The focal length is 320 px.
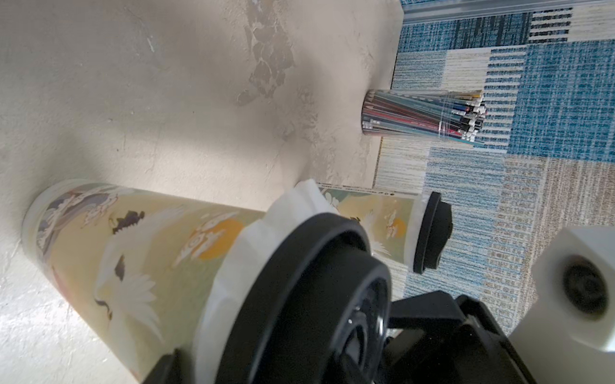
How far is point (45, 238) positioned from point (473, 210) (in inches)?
31.38

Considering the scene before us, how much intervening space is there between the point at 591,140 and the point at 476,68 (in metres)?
0.24

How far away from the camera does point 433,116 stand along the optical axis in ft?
1.88

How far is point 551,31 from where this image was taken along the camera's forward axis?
2.373ft

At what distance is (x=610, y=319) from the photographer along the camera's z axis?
0.420ft

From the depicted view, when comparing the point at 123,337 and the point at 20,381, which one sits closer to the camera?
the point at 123,337

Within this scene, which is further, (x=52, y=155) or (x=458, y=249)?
(x=458, y=249)

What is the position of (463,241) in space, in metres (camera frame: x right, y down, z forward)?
(0.336, 0.104, 0.779)

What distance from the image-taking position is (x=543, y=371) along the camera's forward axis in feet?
0.52

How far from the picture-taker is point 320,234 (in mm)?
87

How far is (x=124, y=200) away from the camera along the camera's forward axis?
133 millimetres

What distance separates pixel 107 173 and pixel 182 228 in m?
0.12

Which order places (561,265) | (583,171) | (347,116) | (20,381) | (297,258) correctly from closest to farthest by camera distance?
(297,258)
(561,265)
(20,381)
(347,116)
(583,171)

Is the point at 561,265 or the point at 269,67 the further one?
the point at 269,67

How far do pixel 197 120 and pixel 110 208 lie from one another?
0.13m

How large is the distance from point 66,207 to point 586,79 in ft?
2.87

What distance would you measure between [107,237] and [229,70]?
19.0 centimetres

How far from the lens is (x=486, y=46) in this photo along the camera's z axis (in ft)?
2.54

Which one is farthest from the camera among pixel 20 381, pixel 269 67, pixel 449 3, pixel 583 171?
pixel 449 3

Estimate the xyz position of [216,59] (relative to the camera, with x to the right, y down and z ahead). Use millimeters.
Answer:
(-76, -102, 254)

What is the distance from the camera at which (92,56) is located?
0.554 feet

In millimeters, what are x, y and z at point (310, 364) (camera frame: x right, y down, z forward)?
(0, 36, 73)

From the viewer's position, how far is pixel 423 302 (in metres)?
0.19
